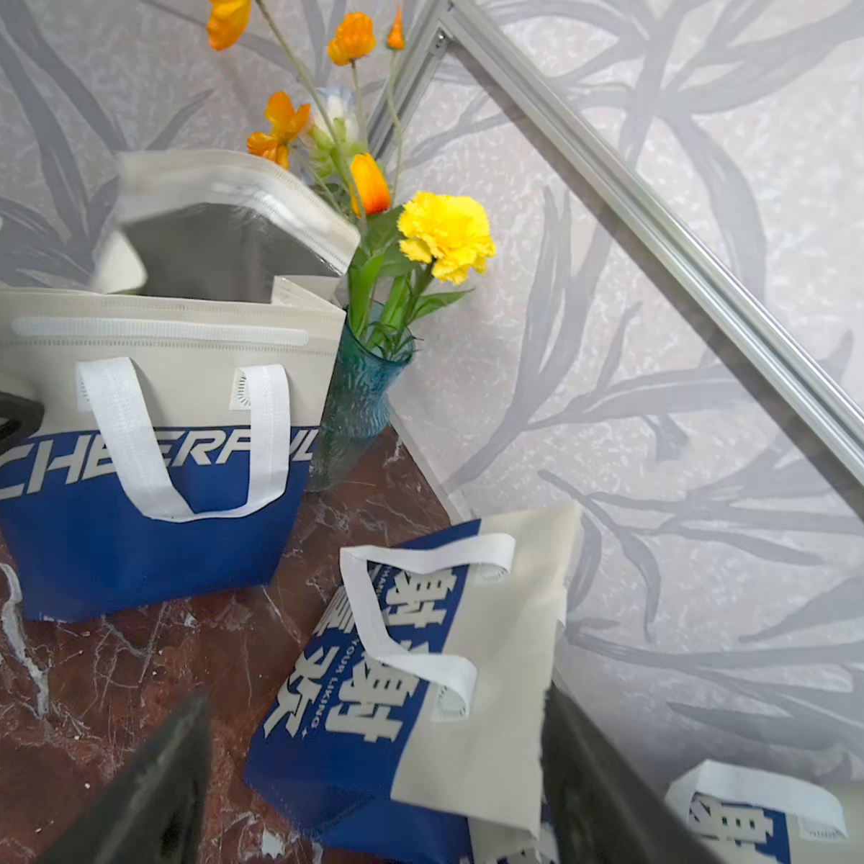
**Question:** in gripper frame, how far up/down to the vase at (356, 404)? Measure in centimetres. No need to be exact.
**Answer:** Down: 11 centimetres

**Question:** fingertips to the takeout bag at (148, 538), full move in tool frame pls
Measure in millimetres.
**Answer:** Left: 159 millimetres, then down: 123 millimetres, then forward: 209 millimetres

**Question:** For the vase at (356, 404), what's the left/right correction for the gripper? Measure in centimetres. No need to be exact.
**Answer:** Left: 2 centimetres

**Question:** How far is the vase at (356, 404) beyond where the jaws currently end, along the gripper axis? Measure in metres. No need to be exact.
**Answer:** Around 0.39 metres

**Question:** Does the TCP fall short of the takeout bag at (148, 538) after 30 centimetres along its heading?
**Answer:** No

